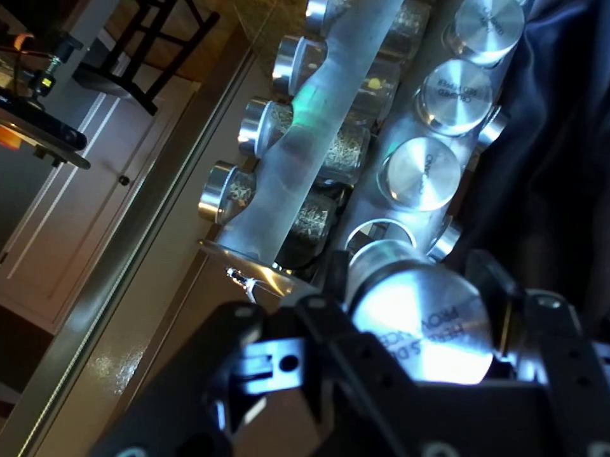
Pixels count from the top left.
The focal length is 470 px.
What distance separates the point at x=116, y=214 from the camera?
=> Looks like 145.1 in.
12 in — is the spice cellar near x=420, y=327 closer than that to the camera? True or false?
=> true
Where along the depth axis is the point at x=311, y=129, counting from the camera?
=> Close to 12.6 in.
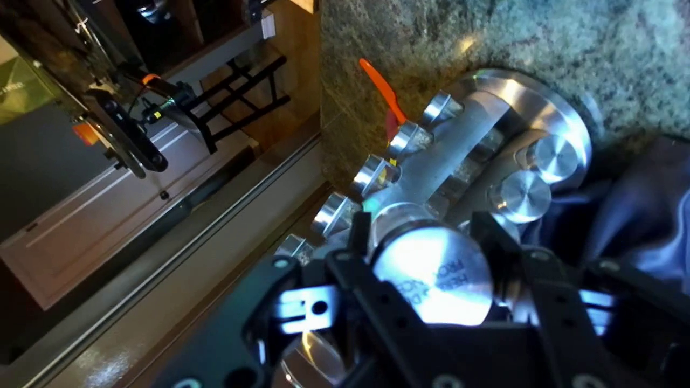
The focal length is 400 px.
What distance separates the lid near x=433, y=275 from the camera?
=> Looks like 5.7 in.
57 in — is the point at x=325, y=43 closer than that to the camera? True or false?
=> true
Where along the depth axis is the point at x=233, y=116, counting from the camera?
=> Close to 129.0 in.
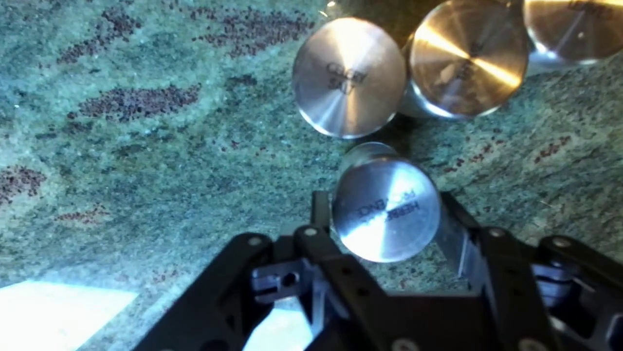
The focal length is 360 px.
What distance separates the spice jar near x=389, y=226 from the camera?
=> Looks like 6.1 in.
8 in — is the point at x=102, y=279 closer than that to the camera? True or false?
=> false
Where along the depth axis is the point at x=482, y=232, counting from the camera?
=> Close to 4.9 in.
